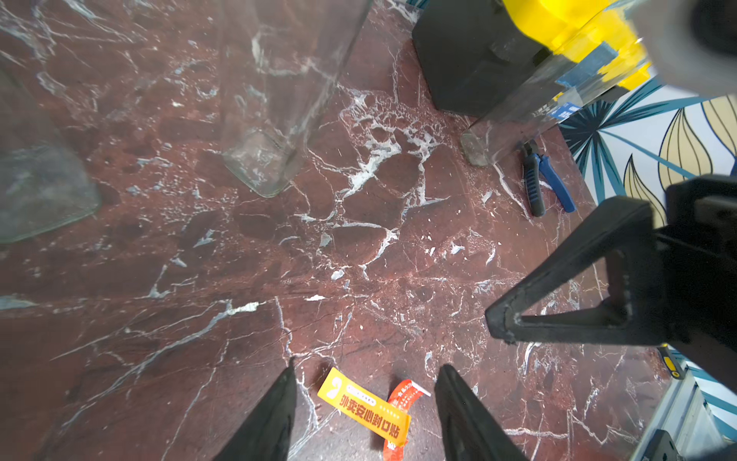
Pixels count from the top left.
Question: Give the two-axis move, ignoring depth, that centers the gripper on the orange label at [380, 417]. Answer in cm. Digits only. Positive means right and up.
Answer: [1.0, -12.5]

Question: How far forward of the tool tip is the orange label at [380, 417], along the tool axis, in cm? Digits only.
Answer: 5.6

